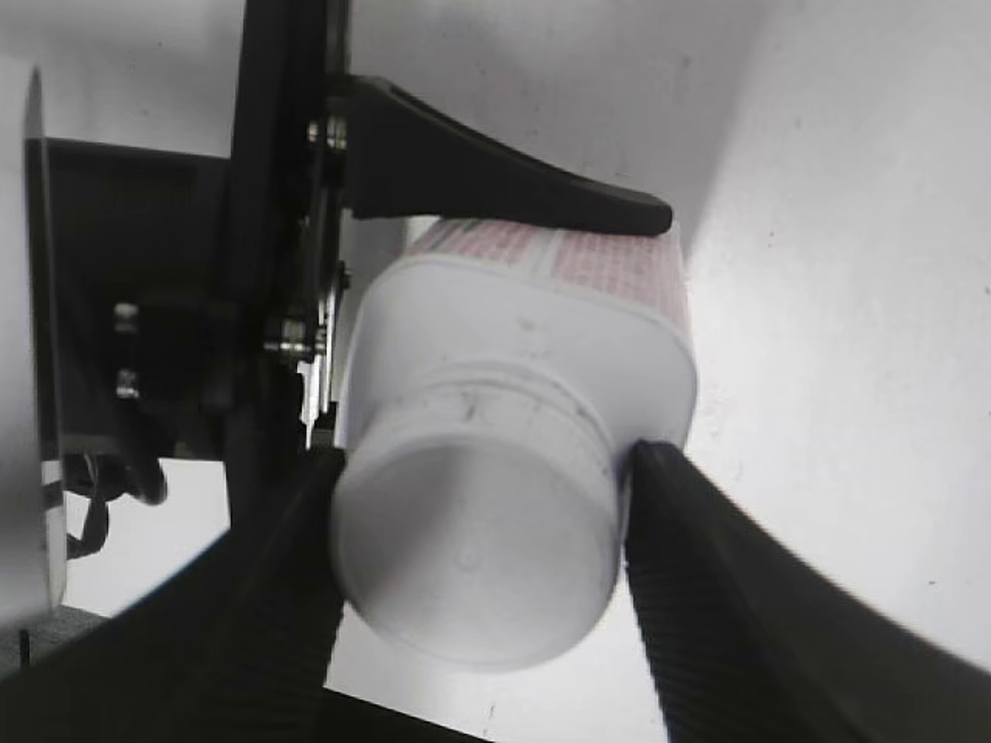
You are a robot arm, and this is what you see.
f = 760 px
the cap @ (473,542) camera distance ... 0.095 metres
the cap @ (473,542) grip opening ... 0.037 metres
